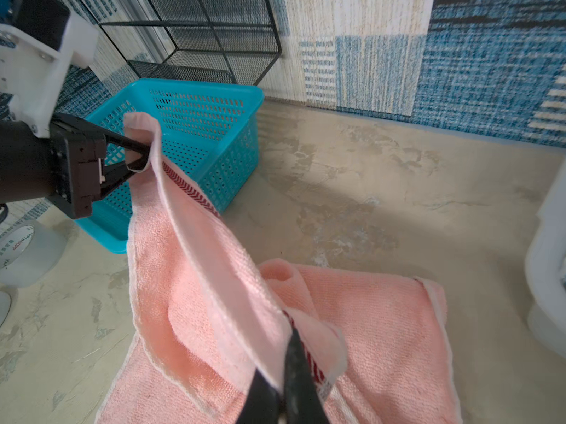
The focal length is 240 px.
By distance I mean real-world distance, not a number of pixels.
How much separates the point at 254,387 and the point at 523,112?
432 mm

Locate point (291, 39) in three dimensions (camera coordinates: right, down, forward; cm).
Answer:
(1.5, -28.2, 41.3)

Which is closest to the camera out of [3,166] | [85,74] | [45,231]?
[3,166]

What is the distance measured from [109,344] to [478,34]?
1.861 feet

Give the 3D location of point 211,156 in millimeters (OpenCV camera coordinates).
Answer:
(-89, -65, 295)

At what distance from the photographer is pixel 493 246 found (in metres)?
0.247

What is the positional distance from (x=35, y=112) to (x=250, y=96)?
0.234 m

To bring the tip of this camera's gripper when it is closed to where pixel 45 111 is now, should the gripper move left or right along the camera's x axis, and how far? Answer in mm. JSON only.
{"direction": "left", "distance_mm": 174}

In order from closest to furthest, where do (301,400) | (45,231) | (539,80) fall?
(301,400), (539,80), (45,231)

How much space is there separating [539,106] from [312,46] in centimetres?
31.9

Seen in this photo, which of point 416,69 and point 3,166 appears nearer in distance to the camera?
point 3,166

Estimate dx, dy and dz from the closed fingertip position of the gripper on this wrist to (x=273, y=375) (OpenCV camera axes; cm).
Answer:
(-0.1, -0.5, -2.5)

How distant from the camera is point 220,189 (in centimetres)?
32.8

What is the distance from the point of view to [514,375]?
0.193m

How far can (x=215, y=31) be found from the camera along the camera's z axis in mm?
482

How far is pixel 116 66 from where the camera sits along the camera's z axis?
1.926ft

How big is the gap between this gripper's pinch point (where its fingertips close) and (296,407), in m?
0.035

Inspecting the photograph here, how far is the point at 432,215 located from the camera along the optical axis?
282 mm

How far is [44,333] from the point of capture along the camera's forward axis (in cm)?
33.3

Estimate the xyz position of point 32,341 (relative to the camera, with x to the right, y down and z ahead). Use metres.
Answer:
(-0.349, 0.168, 0.332)

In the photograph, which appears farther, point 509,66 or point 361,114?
point 361,114

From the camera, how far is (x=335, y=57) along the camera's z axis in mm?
392

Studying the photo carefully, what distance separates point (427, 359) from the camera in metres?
0.198

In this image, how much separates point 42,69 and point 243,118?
0.632ft

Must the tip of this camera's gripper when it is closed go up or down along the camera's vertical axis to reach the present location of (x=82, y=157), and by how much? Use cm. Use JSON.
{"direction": "up", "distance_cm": 8.8}

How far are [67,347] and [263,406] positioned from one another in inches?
15.50

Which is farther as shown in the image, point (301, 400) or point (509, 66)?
point (509, 66)
